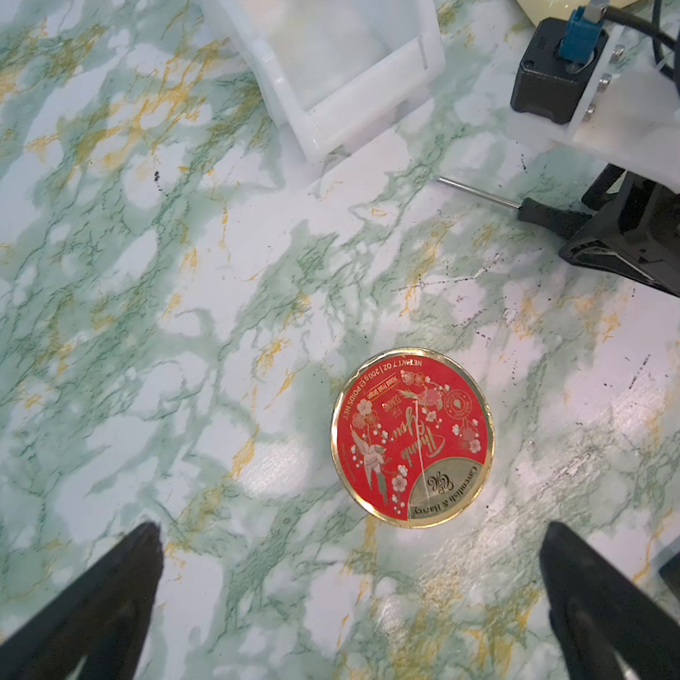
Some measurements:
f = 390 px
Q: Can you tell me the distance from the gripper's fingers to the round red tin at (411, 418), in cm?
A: It's 14.8 cm.
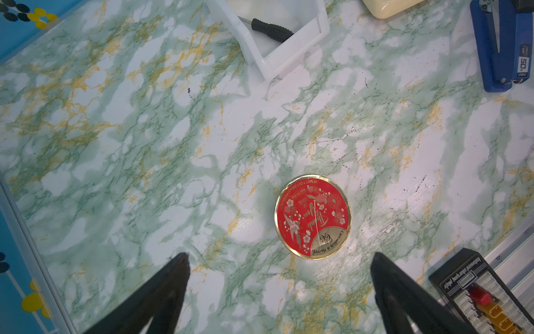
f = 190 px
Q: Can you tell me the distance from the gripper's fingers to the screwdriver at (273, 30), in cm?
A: It's 30.9 cm.
